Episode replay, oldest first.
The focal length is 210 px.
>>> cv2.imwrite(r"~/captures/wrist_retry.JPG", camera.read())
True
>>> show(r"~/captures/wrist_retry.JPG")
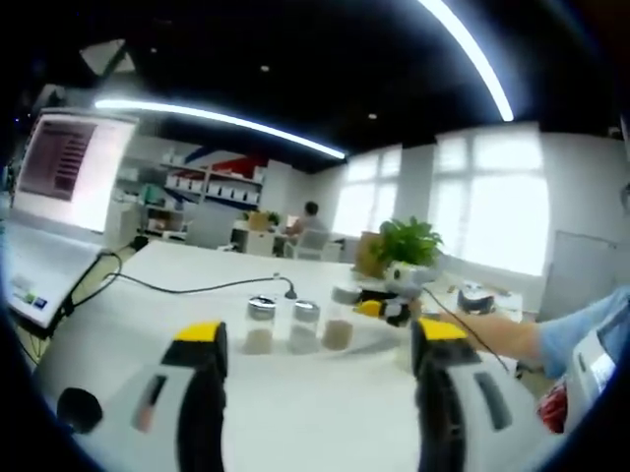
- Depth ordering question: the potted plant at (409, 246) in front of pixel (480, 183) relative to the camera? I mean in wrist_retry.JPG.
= yes
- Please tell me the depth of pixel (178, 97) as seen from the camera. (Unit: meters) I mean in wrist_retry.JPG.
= 2.37
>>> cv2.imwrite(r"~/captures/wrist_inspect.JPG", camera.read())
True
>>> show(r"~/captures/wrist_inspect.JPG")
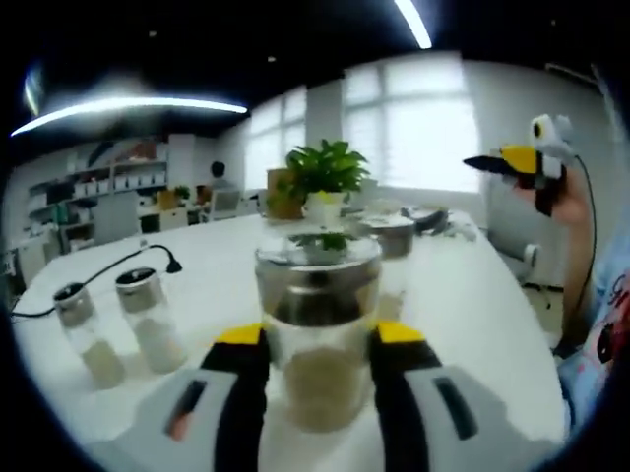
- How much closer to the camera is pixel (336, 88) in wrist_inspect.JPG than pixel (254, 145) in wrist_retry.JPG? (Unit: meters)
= 2.47
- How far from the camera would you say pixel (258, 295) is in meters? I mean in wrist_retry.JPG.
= 0.55
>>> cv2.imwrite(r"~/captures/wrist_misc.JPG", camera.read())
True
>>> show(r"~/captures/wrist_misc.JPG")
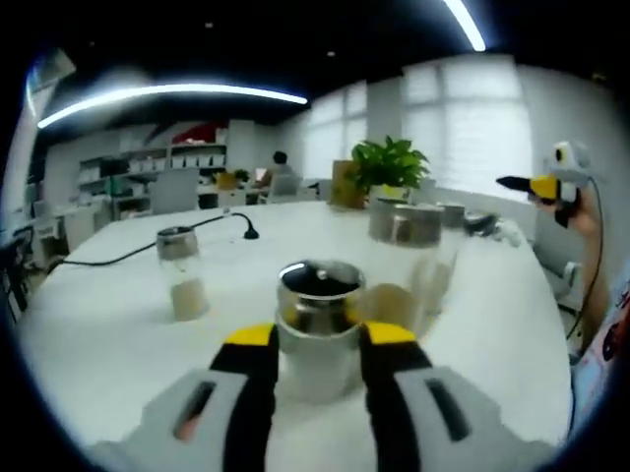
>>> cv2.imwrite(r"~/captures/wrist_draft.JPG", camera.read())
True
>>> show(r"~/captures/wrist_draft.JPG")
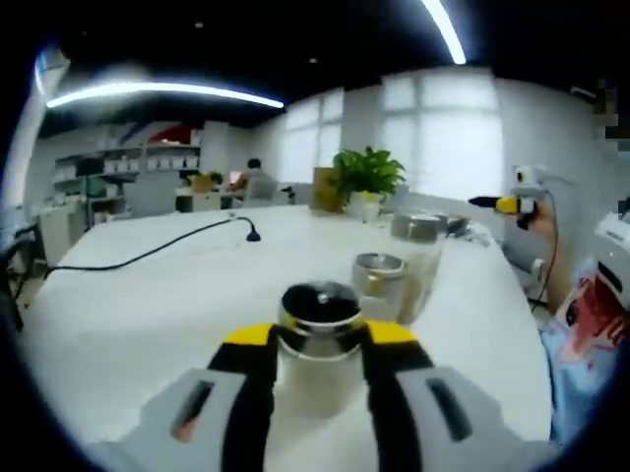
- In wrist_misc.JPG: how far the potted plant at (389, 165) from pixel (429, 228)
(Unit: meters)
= 0.83
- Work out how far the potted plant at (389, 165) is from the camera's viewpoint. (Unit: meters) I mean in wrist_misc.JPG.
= 0.85
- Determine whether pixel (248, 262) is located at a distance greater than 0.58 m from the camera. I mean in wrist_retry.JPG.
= yes
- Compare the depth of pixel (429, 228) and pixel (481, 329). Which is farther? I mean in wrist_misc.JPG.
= pixel (481, 329)
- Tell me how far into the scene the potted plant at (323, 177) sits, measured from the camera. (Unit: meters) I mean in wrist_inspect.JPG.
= 0.83
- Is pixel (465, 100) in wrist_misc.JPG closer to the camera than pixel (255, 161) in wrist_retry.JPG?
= yes
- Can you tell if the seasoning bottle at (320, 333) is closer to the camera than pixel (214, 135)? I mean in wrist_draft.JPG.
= yes
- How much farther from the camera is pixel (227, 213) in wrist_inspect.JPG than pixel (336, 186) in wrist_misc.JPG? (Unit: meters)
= 1.31
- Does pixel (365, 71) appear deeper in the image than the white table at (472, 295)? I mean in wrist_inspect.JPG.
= yes
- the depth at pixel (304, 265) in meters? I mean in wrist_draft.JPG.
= 0.38
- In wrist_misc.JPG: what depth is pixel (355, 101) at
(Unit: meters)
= 2.94
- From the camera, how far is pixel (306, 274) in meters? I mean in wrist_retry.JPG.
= 0.93
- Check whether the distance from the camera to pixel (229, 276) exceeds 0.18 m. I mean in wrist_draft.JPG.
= yes
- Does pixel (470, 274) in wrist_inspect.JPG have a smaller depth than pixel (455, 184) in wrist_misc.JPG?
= yes
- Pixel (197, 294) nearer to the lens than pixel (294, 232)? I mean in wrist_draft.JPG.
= yes
